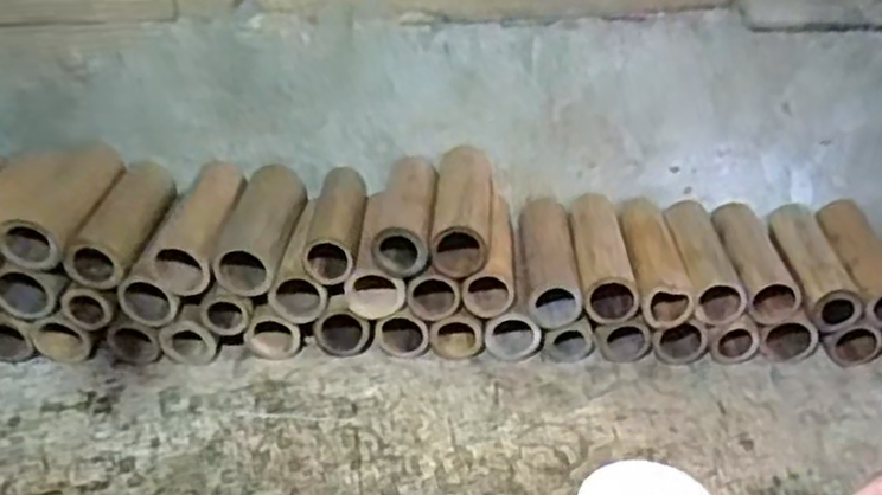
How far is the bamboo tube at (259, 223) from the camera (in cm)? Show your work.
Endpoints: (284, 166), (231, 293)
True size ≈ 13.9 cm
Apparent size = √((284 - 231)² + (293 - 166)²) = 138 px
Focal length ≈ 880 px
Distance from the camera = focal length × true size / apparent size = 880 × 13.9 / 138 = 88.6 cm
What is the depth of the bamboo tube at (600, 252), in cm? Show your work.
Endpoints: (590, 194), (615, 324)
True size ≈ 14.1 cm
Apparent size = √((615 - 590)² + (324 - 194)²) = 132 px
Distance from the camera = focal length × true size / apparent size = 880 × 14.1 / 132 = 94.0 cm
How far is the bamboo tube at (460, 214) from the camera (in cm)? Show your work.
Endpoints: (466, 147), (455, 281)
True size ≈ 13.6 cm
Apparent size = √((466 - 455)² + (281 - 147)²) = 134 px
Distance from the camera = focal length × true size / apparent size = 880 × 13.6 / 134 = 89.3 cm
